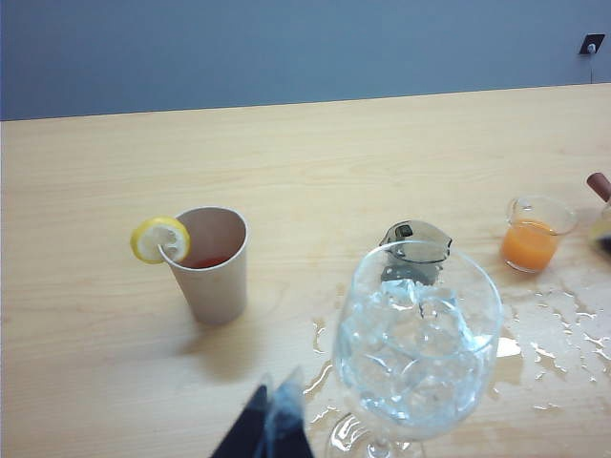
### I'd like to know which is nearer the camera: the spot at (119, 383) or the spot at (351, 239).
The spot at (119, 383)

### I'd like to know which is nearer the camera: the spot at (238, 130) or the spot at (456, 58).
The spot at (238, 130)

### I'd like to know which is nearer the camera: the spot at (410, 180) or the spot at (303, 326).
The spot at (303, 326)

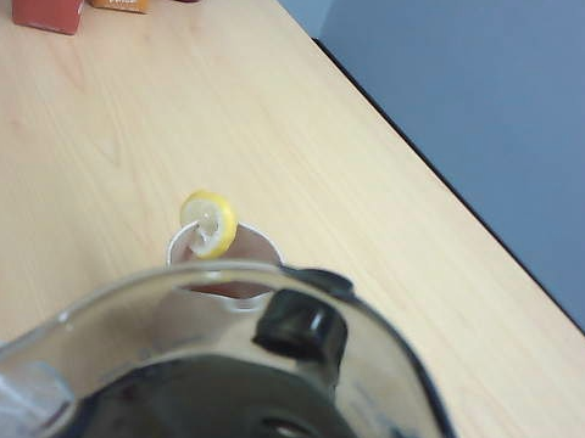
### I'd like to know which is nearer the camera: the spot at (417, 295) or the spot at (352, 159).
The spot at (417, 295)

### I'd like to know which is nearer the camera: the spot at (100, 186) or the spot at (488, 241).
The spot at (100, 186)

### I'd like to know which is nearer the camera: the spot at (296, 86) or the spot at (407, 123).
The spot at (296, 86)

